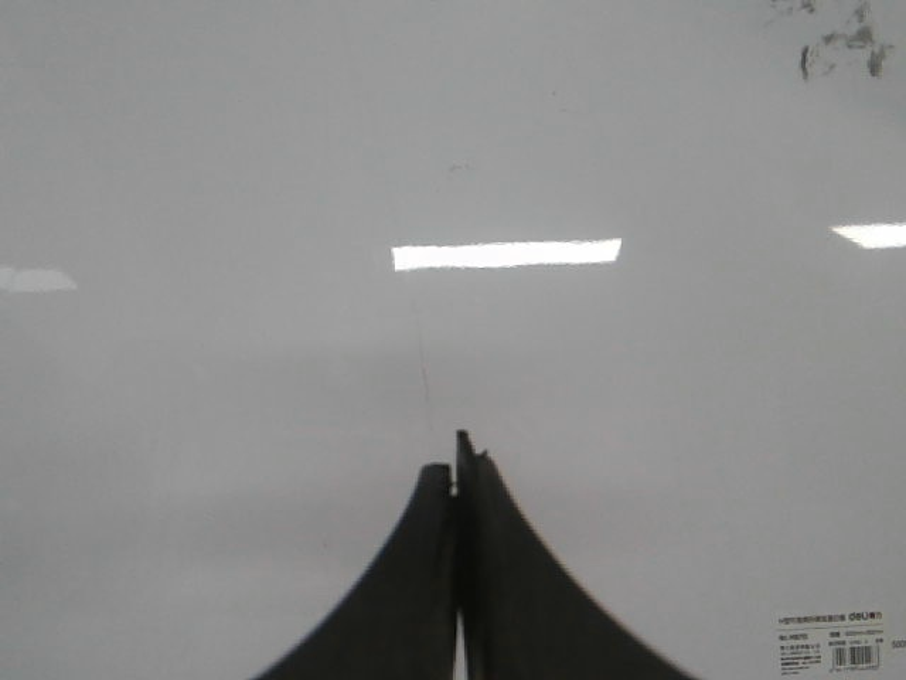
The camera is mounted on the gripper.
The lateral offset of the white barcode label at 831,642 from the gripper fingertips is 157 mm to the right.
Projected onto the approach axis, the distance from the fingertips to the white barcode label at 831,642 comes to 133 mm.
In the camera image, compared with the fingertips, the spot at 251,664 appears lower.
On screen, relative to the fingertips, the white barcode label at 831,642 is lower.
